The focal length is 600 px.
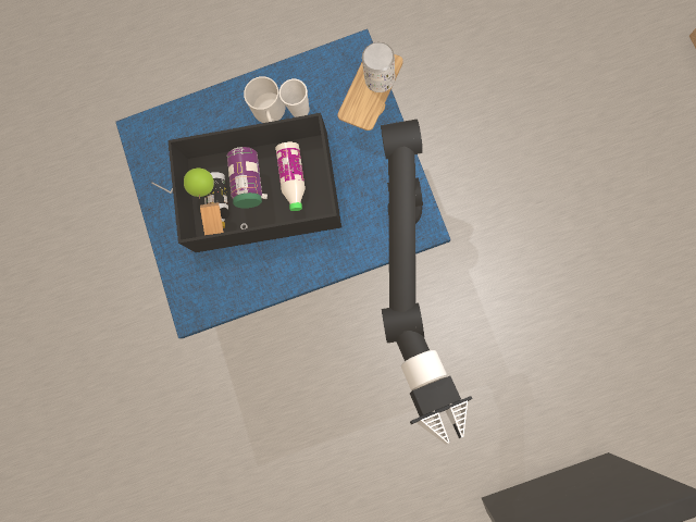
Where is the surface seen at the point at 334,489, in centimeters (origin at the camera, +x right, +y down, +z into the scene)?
(-5.0, 85.1, 222.8)

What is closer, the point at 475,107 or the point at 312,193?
the point at 312,193

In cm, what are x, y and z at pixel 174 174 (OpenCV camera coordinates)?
(-41.9, -20.9, 145.3)

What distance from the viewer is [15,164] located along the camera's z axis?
101.68 inches

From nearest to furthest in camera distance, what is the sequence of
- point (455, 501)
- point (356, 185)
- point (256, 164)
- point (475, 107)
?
point (256, 164), point (356, 185), point (455, 501), point (475, 107)

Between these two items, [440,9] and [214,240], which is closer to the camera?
[214,240]

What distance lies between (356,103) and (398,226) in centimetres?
47.8

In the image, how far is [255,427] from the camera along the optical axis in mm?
2295

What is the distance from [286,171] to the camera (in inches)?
58.33

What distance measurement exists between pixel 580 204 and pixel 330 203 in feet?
4.106

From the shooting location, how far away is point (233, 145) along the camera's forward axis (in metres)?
1.537

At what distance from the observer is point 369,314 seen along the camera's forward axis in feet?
7.646

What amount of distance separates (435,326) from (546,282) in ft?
1.506

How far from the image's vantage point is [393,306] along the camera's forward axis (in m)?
1.105

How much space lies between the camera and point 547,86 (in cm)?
242.6

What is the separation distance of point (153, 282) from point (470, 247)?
1.276 m

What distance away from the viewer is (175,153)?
1.487 metres
